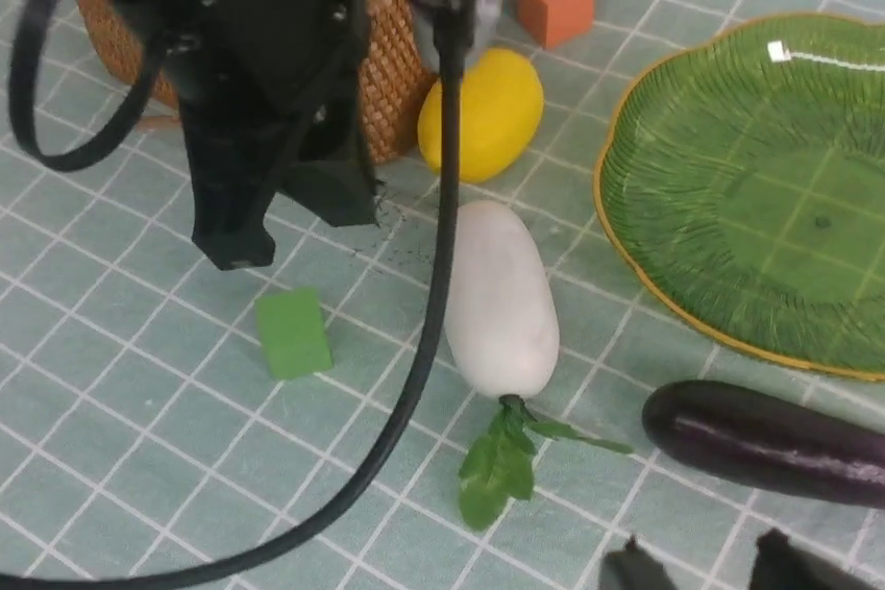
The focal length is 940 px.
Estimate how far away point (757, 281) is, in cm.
51.9
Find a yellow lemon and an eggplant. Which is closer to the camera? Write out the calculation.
Yellow lemon: pixel (500, 87), depth ≈ 54.2 cm
Eggplant: pixel (732, 431), depth ≈ 44.0 cm
Compare the depths: 44.0 < 54.2
Closer: eggplant
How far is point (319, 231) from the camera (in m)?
0.584
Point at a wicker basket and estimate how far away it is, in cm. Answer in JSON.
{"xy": [393, 74], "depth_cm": 54.3}
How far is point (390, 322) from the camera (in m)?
0.542
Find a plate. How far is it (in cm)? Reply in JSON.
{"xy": [787, 168], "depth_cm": 55.5}
